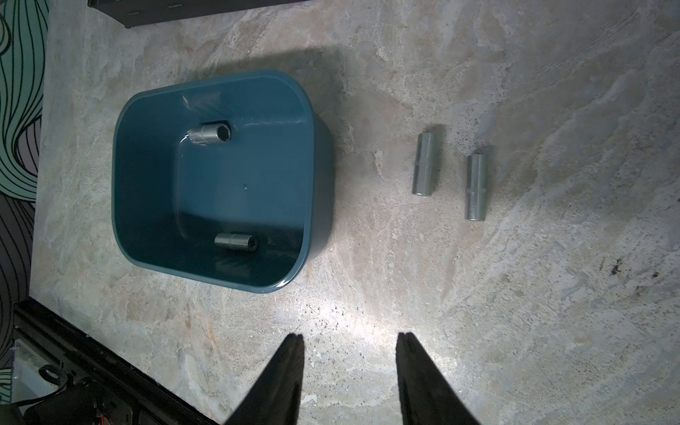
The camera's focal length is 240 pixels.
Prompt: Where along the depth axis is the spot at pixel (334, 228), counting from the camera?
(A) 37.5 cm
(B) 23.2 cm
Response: B

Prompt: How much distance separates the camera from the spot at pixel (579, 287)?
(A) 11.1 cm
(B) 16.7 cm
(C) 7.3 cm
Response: B

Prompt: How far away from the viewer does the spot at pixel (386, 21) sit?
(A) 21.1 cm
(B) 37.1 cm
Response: A

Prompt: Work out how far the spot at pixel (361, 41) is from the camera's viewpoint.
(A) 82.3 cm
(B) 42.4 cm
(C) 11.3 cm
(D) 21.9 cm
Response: D

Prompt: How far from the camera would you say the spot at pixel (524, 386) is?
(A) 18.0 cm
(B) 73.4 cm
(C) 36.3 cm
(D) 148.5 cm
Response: A

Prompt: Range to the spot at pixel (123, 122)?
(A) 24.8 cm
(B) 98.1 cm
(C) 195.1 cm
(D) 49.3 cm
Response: A

